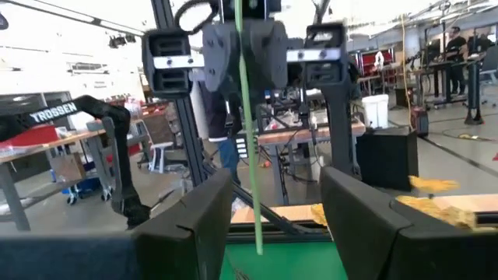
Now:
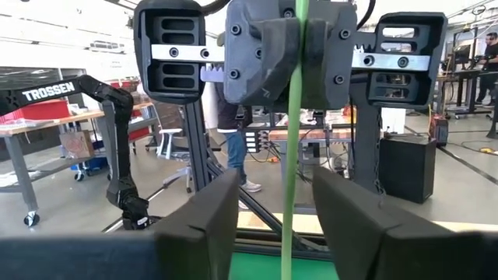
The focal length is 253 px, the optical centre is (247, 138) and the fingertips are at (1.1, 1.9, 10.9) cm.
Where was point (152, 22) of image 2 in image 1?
[153, 45]
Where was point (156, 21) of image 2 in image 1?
[156, 44]
